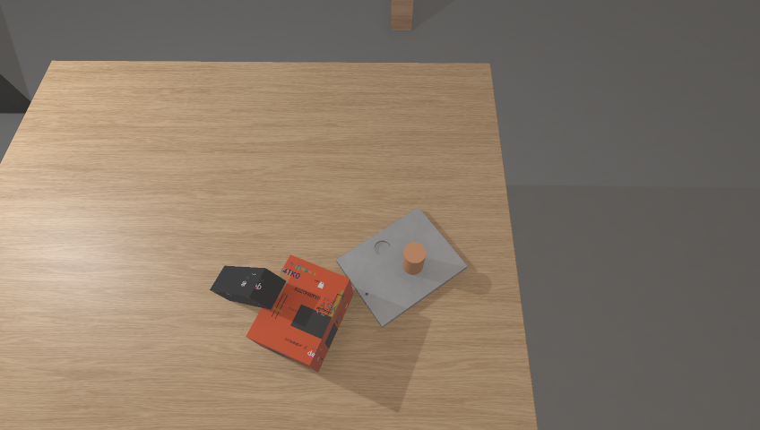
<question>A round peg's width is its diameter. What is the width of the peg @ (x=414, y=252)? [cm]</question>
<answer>3.4</answer>
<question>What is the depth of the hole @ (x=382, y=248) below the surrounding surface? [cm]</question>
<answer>0.5</answer>
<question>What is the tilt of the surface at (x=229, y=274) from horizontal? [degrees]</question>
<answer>44</answer>
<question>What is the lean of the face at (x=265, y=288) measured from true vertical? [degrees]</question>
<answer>44</answer>
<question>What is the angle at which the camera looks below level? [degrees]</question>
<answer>63</answer>
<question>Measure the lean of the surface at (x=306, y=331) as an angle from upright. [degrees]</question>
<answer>90</answer>
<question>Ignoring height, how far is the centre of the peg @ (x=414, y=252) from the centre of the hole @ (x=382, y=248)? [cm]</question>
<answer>5.8</answer>
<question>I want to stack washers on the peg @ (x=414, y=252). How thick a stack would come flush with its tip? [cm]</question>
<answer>5.5</answer>
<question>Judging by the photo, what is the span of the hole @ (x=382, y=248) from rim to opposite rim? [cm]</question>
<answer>2.7</answer>
